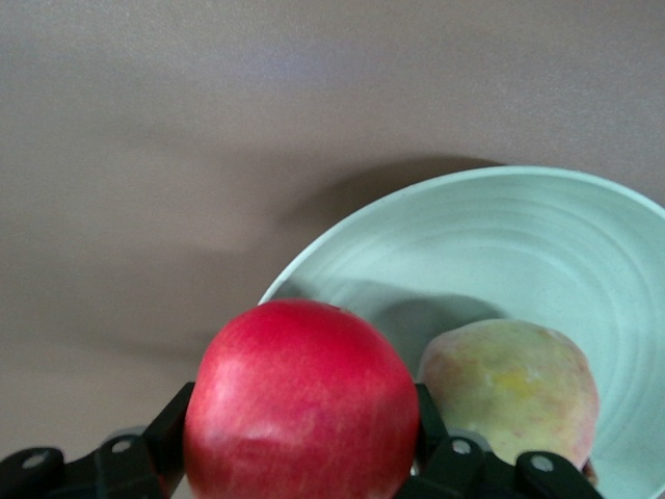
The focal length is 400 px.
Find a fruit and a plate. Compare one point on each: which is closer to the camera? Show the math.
Fruit: at (303, 408), depth ≈ 10.5 cm
Plate: at (557, 248), depth ≈ 17.0 cm
Depths: 10.5 < 17.0
Closer: fruit
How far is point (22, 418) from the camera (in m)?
0.199
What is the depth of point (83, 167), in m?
0.160
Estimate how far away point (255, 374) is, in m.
0.111
